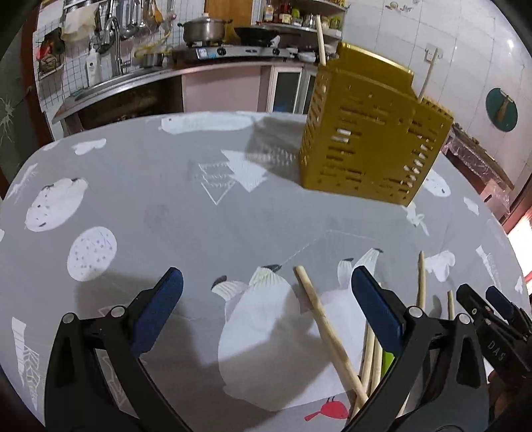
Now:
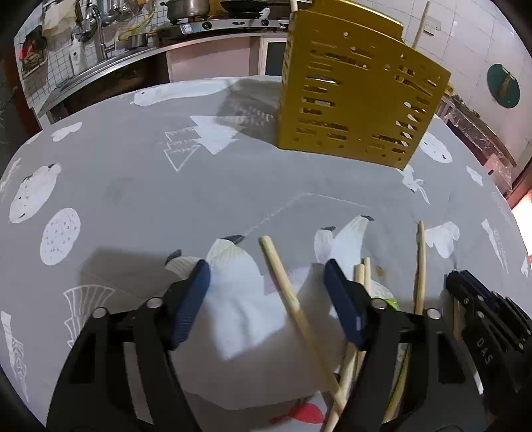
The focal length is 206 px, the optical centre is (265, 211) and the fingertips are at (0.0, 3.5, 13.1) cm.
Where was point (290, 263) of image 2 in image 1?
[320, 288]
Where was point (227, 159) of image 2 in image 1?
[261, 197]
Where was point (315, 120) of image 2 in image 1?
[336, 166]
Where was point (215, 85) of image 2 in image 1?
[242, 121]
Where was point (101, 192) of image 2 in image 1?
[138, 217]
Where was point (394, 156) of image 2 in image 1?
[400, 195]
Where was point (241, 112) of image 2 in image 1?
[267, 151]
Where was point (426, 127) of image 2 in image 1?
[429, 169]
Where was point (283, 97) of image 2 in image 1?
[310, 143]
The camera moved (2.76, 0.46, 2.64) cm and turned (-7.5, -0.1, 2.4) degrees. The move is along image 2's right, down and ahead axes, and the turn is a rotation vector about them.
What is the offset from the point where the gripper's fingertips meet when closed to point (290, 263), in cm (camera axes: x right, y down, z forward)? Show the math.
In image 1: (320, 288)
Lens distortion: too large to triangulate
Estimated depth ~ 12.6 cm
Right of the camera = (x - centre x) * depth / focal length = (290 - 265) * 12.6 / 206 = 1.5 cm
Down from the camera = (y - centre y) * depth / focal length = (263 - 211) * 12.6 / 206 = 3.2 cm
From the fingertips = (right, down, depth) - fingertips = (1.5, 3.2, 12.6) - (0.0, 3.5, 13.1) = (1.5, -0.3, -0.5) cm
If I closed now, would that point be between the fingertips? yes
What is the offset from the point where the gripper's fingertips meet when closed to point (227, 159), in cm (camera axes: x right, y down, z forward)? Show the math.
In image 1: (261, 197)
Lens distortion: small
With the camera's turn undone = (261, 197) rotated by (7.5, 0.1, -2.4) degrees = (260, 170)
Disparity in x = 260 - 227 = 33 px
Pixels from centre = 260 - 265 = -5 px
Depth = (focal length * move right - pixels from centre * move ahead) / disparity = (206 * 2.76 - (-5) * 2.64) / 33 = (568.56 - (-13.2)) / 33 = 581.76 / 33 = 17.6 cm
Right of the camera ~ -3.4 cm
Down from the camera ~ -4.7 cm
From the fingertips = (right, down, depth) - fingertips = (-3.4, -4.7, 17.6) - (0.0, 3.5, 13.1) = (-3.4, -8.2, 4.5) cm
If I closed now, would that point be between the fingertips? no
